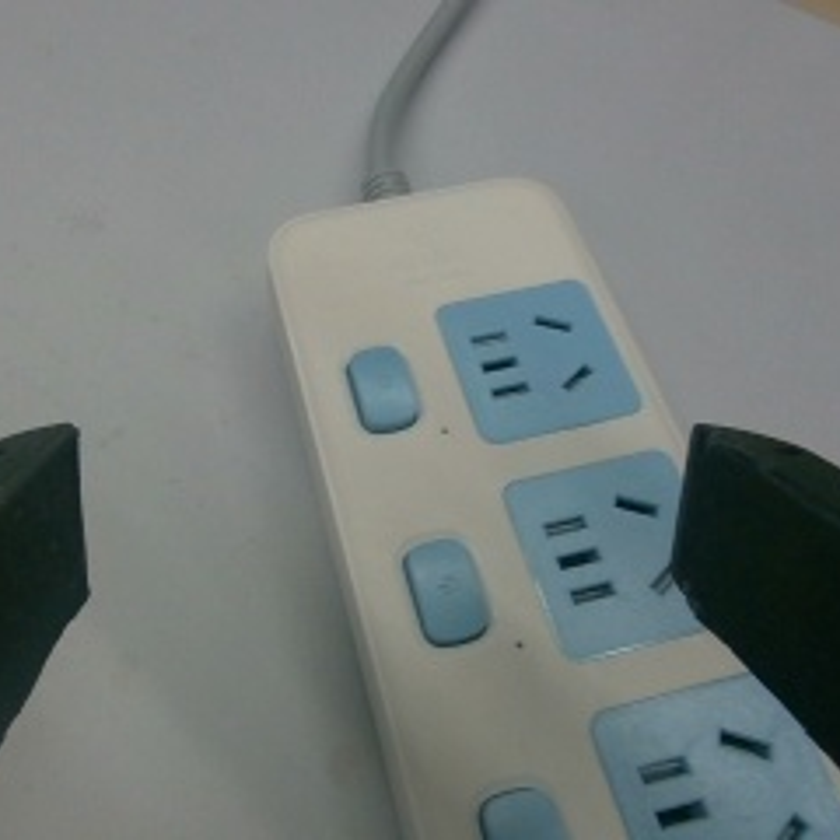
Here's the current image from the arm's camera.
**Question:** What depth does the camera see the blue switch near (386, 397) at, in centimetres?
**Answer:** About 15.1cm.

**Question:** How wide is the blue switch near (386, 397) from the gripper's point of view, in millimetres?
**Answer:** 12mm

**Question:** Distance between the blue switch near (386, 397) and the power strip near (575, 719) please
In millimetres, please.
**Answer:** approx 66mm

